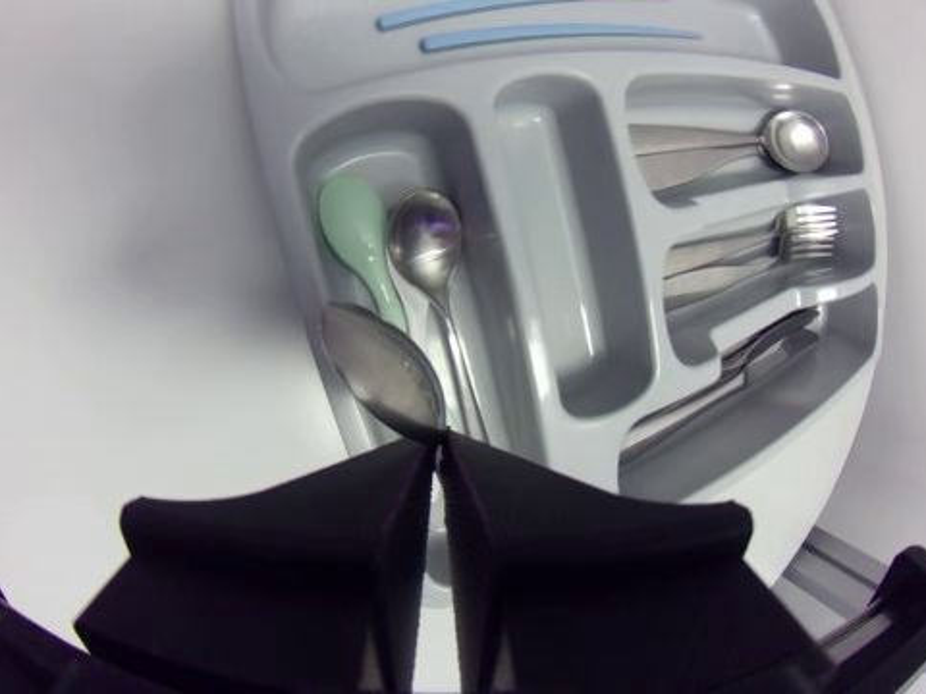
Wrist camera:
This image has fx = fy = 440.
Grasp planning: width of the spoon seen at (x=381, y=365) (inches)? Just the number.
0.7
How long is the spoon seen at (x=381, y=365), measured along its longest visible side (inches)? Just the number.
1.4
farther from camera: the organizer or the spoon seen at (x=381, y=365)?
organizer
